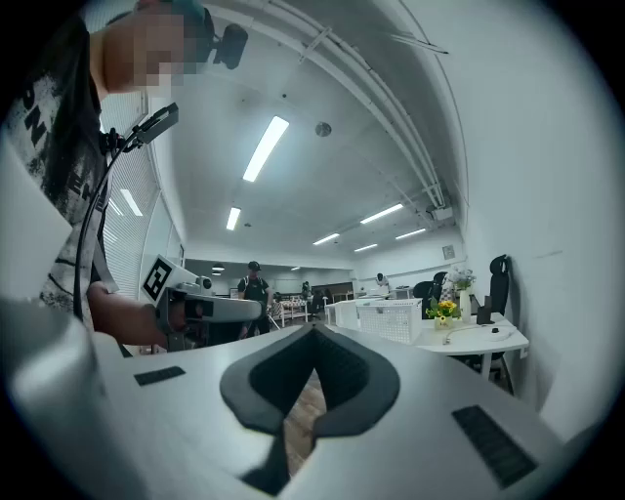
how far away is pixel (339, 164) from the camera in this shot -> Approx. 2.97 m
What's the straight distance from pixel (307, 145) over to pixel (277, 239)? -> Approx. 4.06 m
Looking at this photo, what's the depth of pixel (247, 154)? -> Approx. 2.47 m
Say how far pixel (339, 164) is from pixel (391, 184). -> Approx. 1.64 m
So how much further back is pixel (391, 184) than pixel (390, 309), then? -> Approx. 2.83 m
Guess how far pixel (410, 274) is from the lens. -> Approx. 5.55 m
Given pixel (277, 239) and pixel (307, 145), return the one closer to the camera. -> Pixel (307, 145)
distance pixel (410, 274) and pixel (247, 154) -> Approx. 6.86 m
